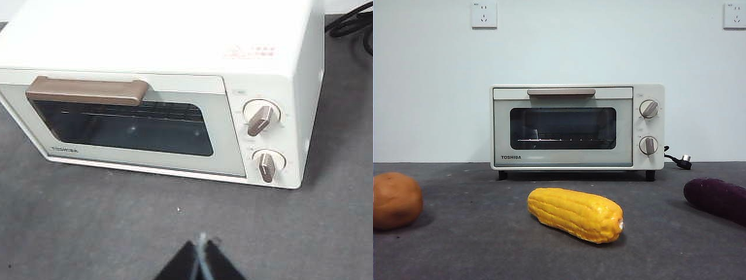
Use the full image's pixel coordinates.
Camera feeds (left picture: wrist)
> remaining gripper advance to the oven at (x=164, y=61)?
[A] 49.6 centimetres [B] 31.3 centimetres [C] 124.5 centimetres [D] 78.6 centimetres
B
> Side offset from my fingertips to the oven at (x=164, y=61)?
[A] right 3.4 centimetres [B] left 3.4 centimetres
B
